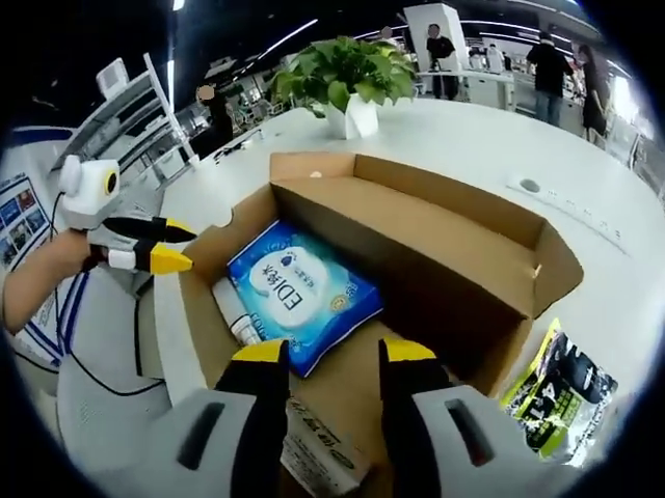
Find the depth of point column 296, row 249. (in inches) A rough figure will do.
Around 10 in
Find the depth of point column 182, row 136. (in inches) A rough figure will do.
Around 58 in
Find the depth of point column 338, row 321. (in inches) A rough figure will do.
Around 7 in
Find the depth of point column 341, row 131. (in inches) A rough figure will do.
Around 22 in
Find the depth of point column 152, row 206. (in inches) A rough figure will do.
Around 32 in
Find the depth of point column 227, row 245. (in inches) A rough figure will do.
Around 10 in
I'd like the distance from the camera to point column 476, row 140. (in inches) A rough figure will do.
Around 15 in
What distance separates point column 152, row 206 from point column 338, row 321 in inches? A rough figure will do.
Around 46 in
